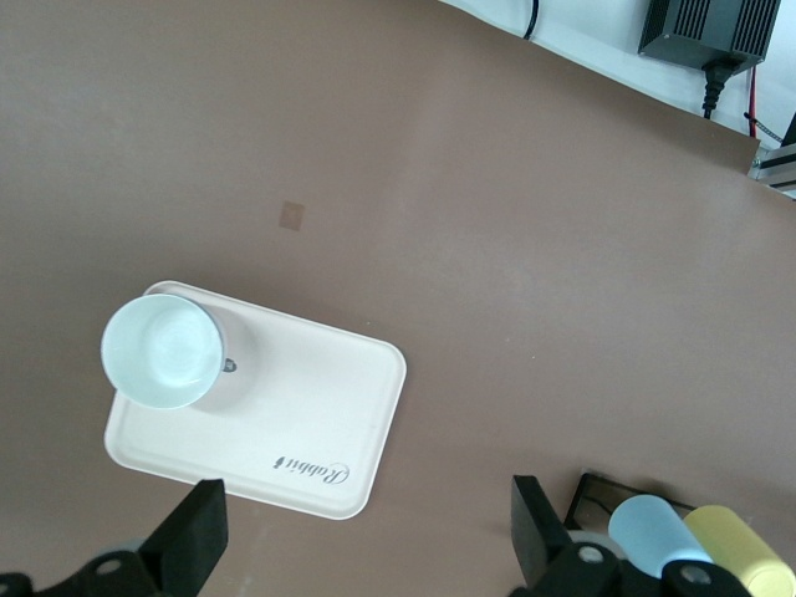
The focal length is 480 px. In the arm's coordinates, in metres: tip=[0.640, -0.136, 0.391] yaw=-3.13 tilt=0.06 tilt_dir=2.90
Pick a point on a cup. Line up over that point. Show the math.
Cup: pixel (164, 360)
Spot straight below the gripper: (372, 323)
Offset right in the image ≈ -0.226 m
Offset up in the image ≈ -0.031 m
Image right, in the arm's axes = (cos(yaw), sin(yaw)) = (cos(-3.13), sin(-3.13)) = (-1.000, -0.012)
Image up, in the arm's axes = (-sin(yaw), cos(yaw)) = (0.012, -1.000)
Move = offset right · image right + offset up · image up = -0.226 · (-1.000, -0.012) + (-0.031) · (0.012, -1.000) = (0.226, 0.034) m
New position = tip + move = (0.640, -0.136) + (0.226, 0.034) = (0.866, -0.102) m
Length of the move = √(0.226² + 0.034²) = 0.229 m
Lined up to begin with (within 0.02 m)? 0.229 ≥ 0.02, so no
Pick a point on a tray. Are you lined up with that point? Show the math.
Tray: pixel (291, 428)
Spot straight below the gripper: (372, 323)
Offset right in the image ≈ -0.096 m
Offset up in the image ≈ -0.121 m
Image right, in the arm's axes = (cos(yaw), sin(yaw)) = (cos(-3.13), sin(-3.13)) = (-1.000, -0.012)
Image up, in the arm's axes = (-sin(yaw), cos(yaw)) = (0.012, -1.000)
Move = offset right · image right + offset up · image up = -0.096 · (-1.000, -0.012) + (-0.121) · (0.012, -1.000) = (0.095, 0.122) m
New position = tip + move = (0.640, -0.136) + (0.095, 0.122) = (0.735, -0.014) m
Length of the move = √(0.095² + 0.122²) = 0.155 m
Lined up (within 0.02 m)? 0.155 ≥ 0.02, so no
